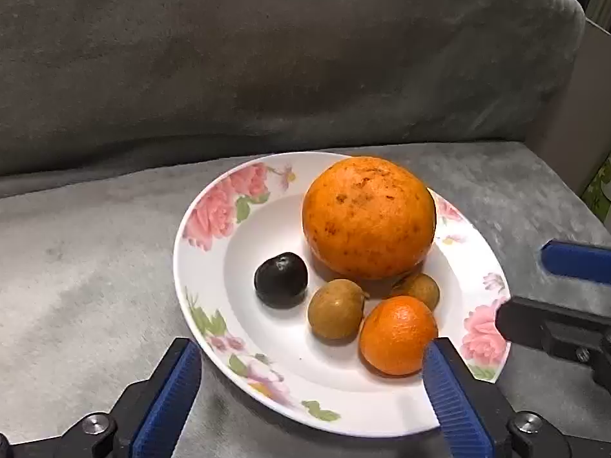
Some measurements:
### Would you mind estimating how wide the large orange @ [368, 214] is? Reply in plain English.
The true width of the large orange @ [368, 214] is 68 mm.

### The large orange @ [368, 214] — depth? Reply in plain English.
Along the camera's viewing axis, the large orange @ [368, 214] is 184 mm out.

